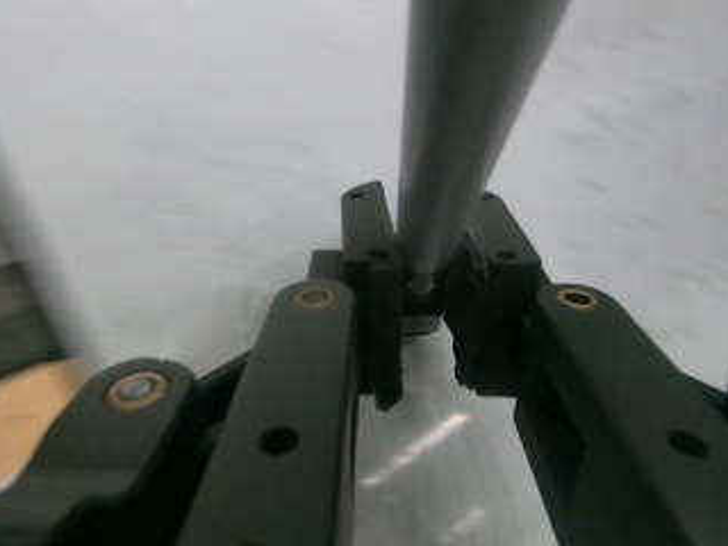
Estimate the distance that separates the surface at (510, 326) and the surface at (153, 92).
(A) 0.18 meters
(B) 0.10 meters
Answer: B
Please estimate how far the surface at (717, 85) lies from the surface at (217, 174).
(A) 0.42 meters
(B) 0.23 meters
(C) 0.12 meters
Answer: B
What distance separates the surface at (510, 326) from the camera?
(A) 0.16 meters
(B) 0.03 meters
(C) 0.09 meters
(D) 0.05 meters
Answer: C
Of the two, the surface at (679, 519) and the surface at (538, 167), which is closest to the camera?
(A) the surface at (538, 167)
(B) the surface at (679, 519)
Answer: B
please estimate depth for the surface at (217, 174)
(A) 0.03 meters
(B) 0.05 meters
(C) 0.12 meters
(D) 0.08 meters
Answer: C
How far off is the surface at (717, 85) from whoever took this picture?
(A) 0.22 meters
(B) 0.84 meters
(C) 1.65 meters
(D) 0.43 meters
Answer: A
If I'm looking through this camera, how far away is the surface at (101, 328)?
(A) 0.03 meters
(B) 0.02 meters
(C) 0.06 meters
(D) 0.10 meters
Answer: D
